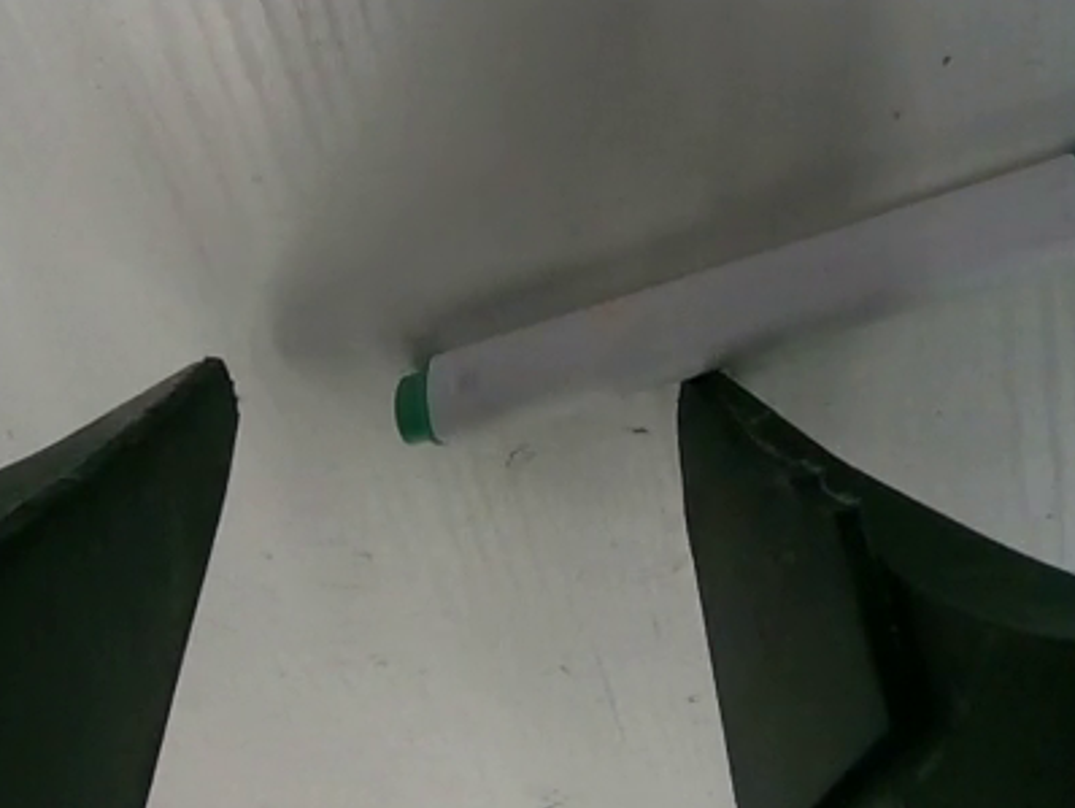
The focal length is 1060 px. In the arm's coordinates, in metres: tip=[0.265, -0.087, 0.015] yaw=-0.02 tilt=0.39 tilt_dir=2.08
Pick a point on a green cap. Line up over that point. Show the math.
Green cap: pixel (411, 390)
Where the gripper would land: (457, 391)
Error right in the image ≈ -0.007 m
Error up in the image ≈ -0.002 m
Image right, in the arm's axes = (cos(yaw), sin(yaw)) = (cos(-0.02), sin(-0.02)) = (1.000, -0.020)
Image up, in the arm's axes = (-sin(yaw), cos(yaw)) = (0.020, 1.000)
Move = error right * image right + error up * image up = -0.007 * (1.000, -0.020) + (-0.002) * (0.020, 1.000) = (-0.007, -0.002) m
Goal = tip + move = (0.265, -0.087) + (-0.007, -0.002) = (0.258, -0.089) m
Distance to move = sqrt((-0.007)^2 + (-0.002)^2) = 0.007 m
Lined up to begin with (within 0.02 m)? 0.007 < 0.02, so yes
